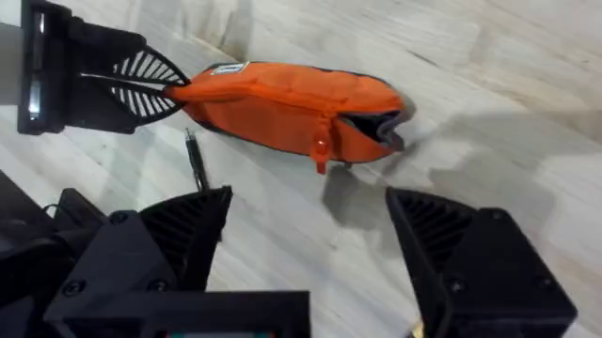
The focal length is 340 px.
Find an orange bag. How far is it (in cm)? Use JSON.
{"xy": [324, 114], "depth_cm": 27.1}
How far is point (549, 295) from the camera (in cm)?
10.1
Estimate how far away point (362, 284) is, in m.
0.362
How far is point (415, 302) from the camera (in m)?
0.343
